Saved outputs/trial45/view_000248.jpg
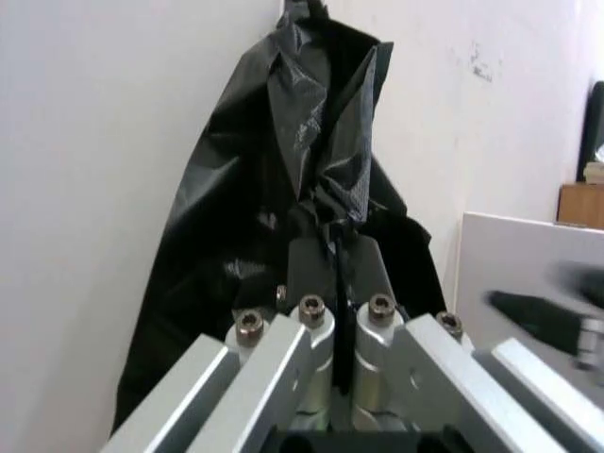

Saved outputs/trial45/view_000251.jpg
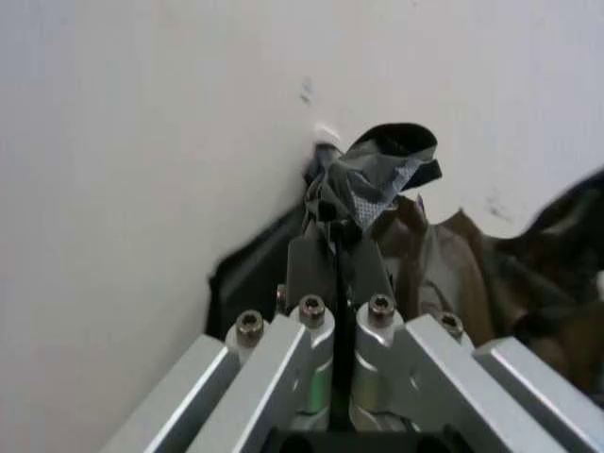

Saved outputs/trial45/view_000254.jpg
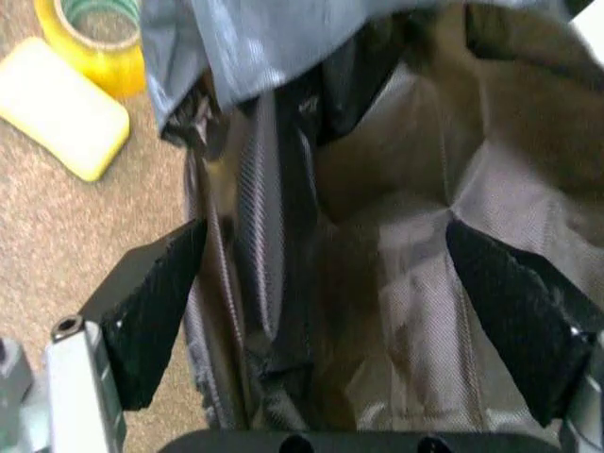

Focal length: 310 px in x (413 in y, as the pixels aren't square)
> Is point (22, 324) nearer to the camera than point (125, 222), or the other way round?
point (22, 324)
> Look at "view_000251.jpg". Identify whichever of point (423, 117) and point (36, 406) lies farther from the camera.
point (423, 117)
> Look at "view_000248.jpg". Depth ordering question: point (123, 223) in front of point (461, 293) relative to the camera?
yes
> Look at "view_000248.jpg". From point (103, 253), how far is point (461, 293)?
0.720 m
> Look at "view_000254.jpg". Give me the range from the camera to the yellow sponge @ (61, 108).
0.312 m
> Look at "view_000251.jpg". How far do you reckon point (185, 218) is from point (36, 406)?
0.226 m
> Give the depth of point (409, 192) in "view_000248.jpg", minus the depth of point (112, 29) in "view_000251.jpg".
0.214 m
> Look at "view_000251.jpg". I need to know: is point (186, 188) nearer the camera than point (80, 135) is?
no
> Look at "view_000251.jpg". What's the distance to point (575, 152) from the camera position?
0.972 m
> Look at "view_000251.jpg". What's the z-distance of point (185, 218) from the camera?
0.403 m
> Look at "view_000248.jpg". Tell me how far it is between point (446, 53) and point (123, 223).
0.606 m
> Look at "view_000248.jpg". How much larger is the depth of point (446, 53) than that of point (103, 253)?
0.350 m
